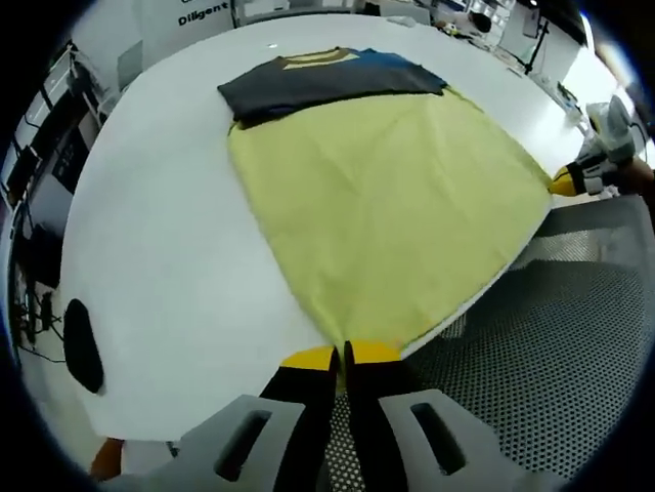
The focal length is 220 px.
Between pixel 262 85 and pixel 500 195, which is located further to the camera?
pixel 262 85

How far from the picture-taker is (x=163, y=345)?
0.113m

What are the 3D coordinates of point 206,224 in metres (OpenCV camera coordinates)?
(-0.099, -0.016, 0.150)

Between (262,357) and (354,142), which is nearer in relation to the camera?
(262,357)

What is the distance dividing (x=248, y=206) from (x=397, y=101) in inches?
8.49

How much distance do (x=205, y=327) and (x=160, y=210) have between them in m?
0.120

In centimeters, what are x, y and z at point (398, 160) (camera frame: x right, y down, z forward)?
(5.9, -7.6, 17.7)

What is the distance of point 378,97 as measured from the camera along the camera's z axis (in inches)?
8.55

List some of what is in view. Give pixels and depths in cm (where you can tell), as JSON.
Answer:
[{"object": "white table", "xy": [164, 236], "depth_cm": 14.5}, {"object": "large yellow cloth", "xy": [379, 195], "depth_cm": 16.2}, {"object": "perforated metal floor", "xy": [553, 338]}]

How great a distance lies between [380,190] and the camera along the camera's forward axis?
0.164 metres

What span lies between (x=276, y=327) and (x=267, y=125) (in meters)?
0.187

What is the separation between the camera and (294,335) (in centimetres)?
12.5

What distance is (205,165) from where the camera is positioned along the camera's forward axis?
17.2cm

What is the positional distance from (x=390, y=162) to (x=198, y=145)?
0.656 feet

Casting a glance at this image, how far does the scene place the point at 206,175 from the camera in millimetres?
168

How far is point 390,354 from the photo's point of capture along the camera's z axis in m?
0.090

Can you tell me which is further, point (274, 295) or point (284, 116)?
point (284, 116)

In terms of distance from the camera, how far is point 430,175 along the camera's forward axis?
173mm
